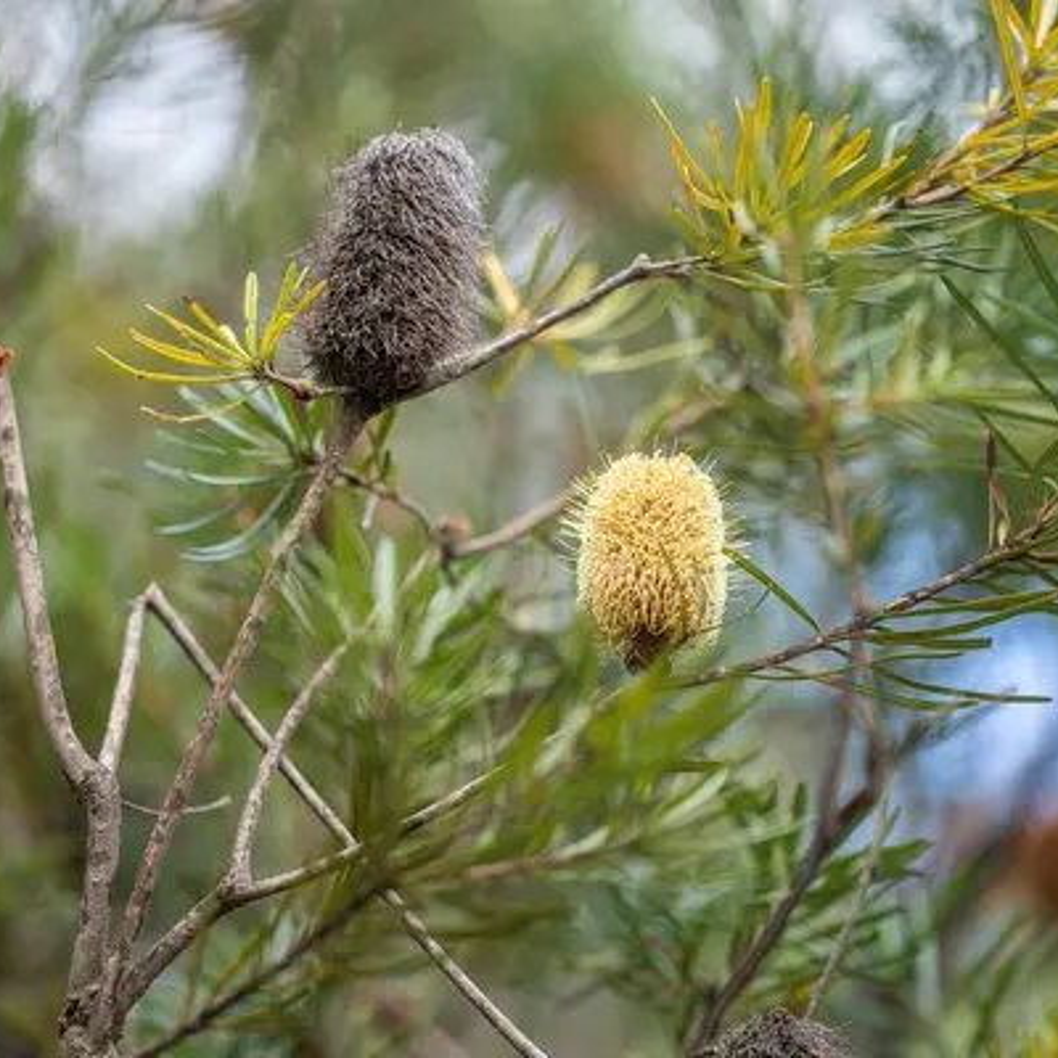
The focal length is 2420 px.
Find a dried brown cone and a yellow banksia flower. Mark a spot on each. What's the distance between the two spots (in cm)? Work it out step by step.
Dried brown cone: pixel (398, 268), depth ~ 69.8 cm
Yellow banksia flower: pixel (651, 554), depth ~ 67.7 cm
Offset in the image plane ~ 10.8 cm
Depth offset = 69.8 - 67.7 = 2.1 cm
Straight-line distance = sqrt(offset in the image plane**2 + depth offset**2) = sqrt(10.8**2 + 2.1**2) = 11.0 cm
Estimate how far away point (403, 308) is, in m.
0.692
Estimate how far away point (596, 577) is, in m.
0.684
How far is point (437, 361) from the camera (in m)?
0.705
